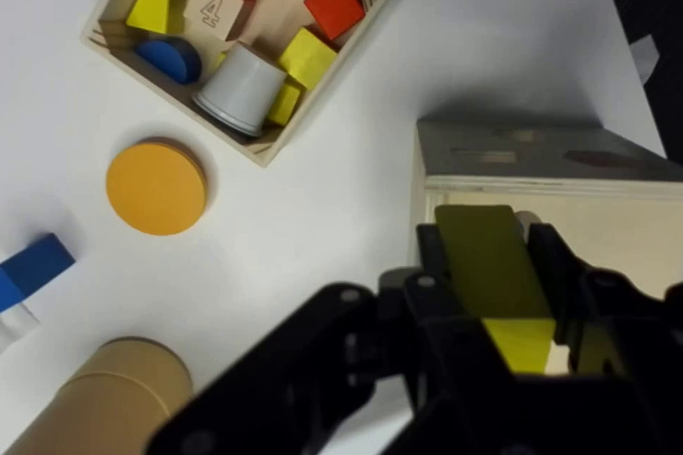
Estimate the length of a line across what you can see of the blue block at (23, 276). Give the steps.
Actual size ≈ 2.8 cm
Opposite edges: (12, 257), (33, 292)
Apparent size = √((33 − 12)² + (292 − 257)²) = 41 px
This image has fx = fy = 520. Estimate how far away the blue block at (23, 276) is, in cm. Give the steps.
Depth = focal length × actual size / apparent size = 520 × 2.8 / 41 = 35.5 cm
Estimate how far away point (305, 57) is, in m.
0.331
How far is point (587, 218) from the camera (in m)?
0.265
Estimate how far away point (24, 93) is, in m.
0.374
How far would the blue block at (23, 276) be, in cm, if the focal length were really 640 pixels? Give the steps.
Depth = focal length × actual size / apparent size = 640 × 2.8 / 41 = 43.7 cm
